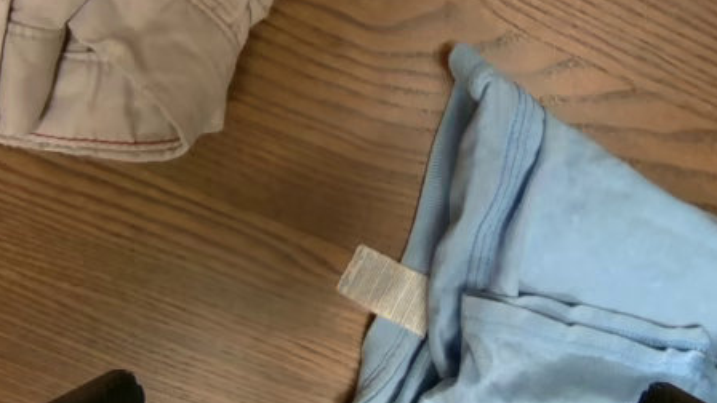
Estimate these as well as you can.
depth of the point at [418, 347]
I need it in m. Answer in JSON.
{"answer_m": 0.254}
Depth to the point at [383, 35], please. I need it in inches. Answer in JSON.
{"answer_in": 9.0}
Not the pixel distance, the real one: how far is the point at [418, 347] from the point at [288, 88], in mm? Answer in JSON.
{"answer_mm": 138}
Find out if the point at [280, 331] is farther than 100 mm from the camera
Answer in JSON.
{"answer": true}
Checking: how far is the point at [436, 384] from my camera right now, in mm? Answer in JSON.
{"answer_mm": 253}
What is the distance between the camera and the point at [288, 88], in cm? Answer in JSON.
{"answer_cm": 23.4}
